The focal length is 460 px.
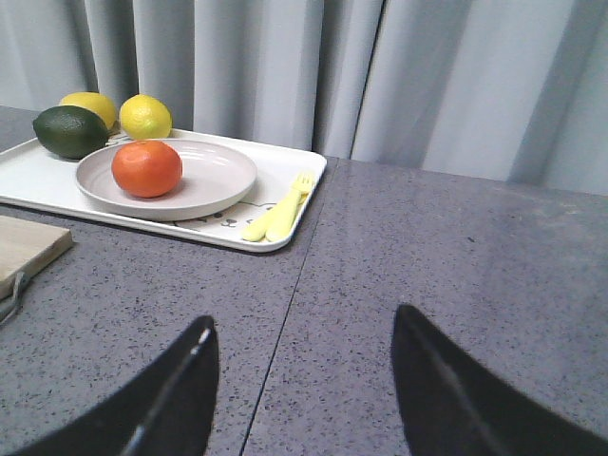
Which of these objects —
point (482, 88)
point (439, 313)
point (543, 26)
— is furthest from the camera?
point (482, 88)

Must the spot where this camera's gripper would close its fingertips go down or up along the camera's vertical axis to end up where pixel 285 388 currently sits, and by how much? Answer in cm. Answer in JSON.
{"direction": "down", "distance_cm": 8.0}

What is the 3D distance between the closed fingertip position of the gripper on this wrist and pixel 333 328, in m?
0.251

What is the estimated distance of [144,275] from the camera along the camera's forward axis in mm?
406

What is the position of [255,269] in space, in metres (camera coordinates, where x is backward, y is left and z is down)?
(-0.426, 0.048, 0.047)

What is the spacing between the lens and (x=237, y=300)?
0.384 m

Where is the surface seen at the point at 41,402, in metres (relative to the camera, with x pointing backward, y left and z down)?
(-0.286, 0.162, 0.113)

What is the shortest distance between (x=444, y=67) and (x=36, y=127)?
0.536 m

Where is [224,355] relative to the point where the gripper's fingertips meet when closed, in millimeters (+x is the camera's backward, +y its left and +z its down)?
(-211, 59, 65)

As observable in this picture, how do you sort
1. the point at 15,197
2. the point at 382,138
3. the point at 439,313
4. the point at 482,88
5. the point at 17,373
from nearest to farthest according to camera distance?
the point at 17,373 < the point at 439,313 < the point at 15,197 < the point at 482,88 < the point at 382,138

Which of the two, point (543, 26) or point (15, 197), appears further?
point (543, 26)

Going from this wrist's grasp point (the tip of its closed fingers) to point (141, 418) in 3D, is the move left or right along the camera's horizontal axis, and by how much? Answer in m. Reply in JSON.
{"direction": "left", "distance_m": 0.026}

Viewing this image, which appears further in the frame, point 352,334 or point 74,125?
point 74,125

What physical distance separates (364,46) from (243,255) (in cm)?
34.5

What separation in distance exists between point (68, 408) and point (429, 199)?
45.3 centimetres

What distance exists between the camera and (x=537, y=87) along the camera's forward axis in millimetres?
593

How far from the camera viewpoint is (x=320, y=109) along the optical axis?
2.289 feet

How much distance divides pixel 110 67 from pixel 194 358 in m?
0.742

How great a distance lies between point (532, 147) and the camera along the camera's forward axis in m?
0.641

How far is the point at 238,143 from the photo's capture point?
69.7 centimetres

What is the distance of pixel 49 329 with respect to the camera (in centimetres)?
34.2

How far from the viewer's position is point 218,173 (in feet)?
1.998

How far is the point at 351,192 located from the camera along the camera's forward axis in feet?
1.950

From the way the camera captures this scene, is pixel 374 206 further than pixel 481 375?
Yes

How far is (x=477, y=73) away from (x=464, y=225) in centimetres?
22.2

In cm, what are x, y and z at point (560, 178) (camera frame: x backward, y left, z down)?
(-66.0, -35.6, -5.6)

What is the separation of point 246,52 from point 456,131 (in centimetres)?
32.5
